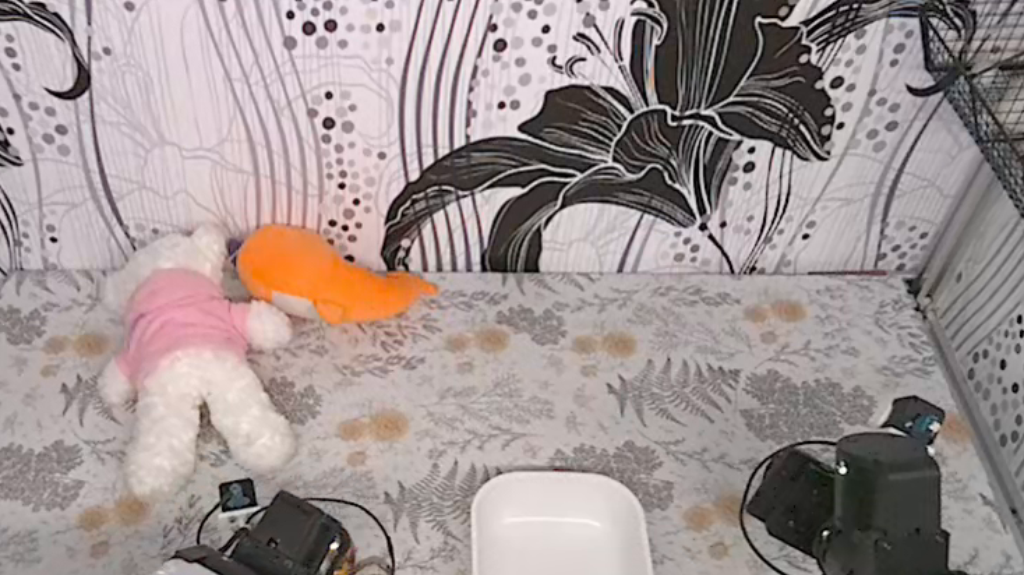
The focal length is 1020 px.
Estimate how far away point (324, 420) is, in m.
1.116
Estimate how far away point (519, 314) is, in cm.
121.3
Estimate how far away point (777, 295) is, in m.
1.235
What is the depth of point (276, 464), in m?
1.052
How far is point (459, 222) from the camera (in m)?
1.214
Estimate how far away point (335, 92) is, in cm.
108.3
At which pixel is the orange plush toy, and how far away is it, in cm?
(290, 264), 116.9 cm
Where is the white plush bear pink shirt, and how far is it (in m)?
(184, 348), 1.049 m
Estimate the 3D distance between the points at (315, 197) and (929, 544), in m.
0.755
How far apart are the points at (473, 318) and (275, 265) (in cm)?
24.2
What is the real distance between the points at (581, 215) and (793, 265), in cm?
28.2
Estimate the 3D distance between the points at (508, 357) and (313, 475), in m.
0.270
